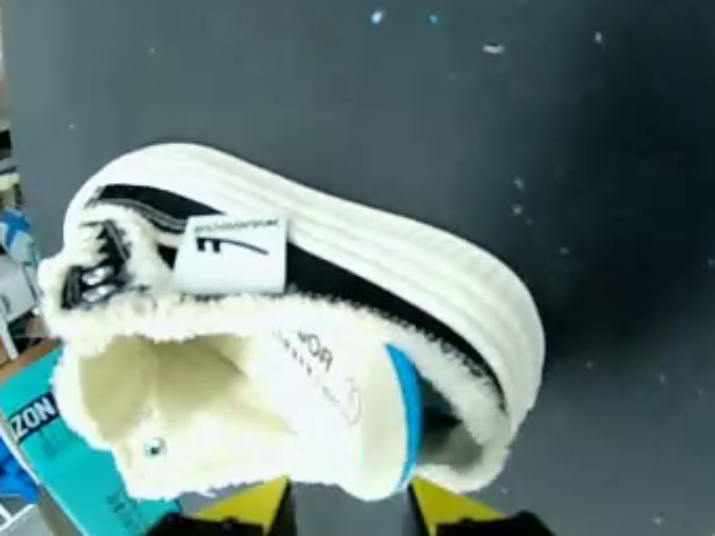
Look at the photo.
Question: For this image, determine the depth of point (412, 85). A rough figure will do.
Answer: It's 13 centimetres away.

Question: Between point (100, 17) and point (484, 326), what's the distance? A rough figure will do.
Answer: About 27 centimetres, straight-line.

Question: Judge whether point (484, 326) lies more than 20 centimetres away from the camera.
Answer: no

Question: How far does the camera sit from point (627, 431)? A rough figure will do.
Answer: Roughly 13 centimetres from the viewpoint.

